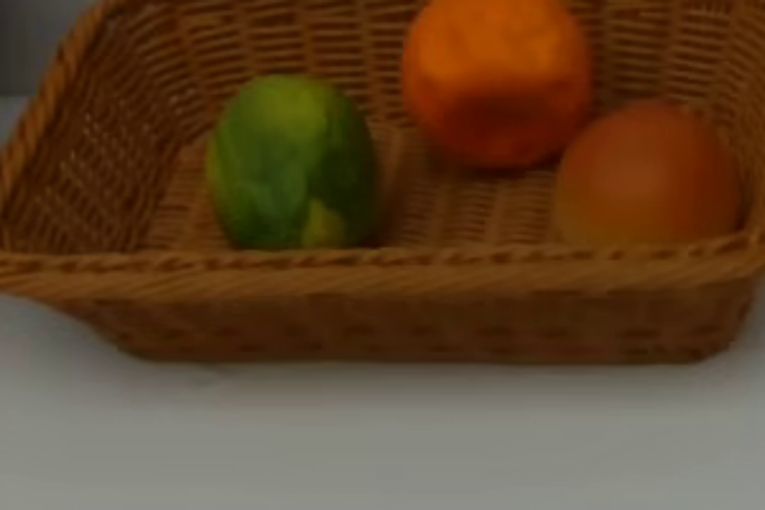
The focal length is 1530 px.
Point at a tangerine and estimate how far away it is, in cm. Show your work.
Pixel: (495, 72)
Edge pixels: (401, 75), (595, 75)
Size in the image = 595 - 401 = 194 px
Actual size: about 7.3 cm
Depth = focal length * actual size / size in the image = 1530 * 7.3 / 194 = 57.6 cm
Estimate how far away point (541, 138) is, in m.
0.595
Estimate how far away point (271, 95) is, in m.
0.548
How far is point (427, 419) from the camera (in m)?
0.532
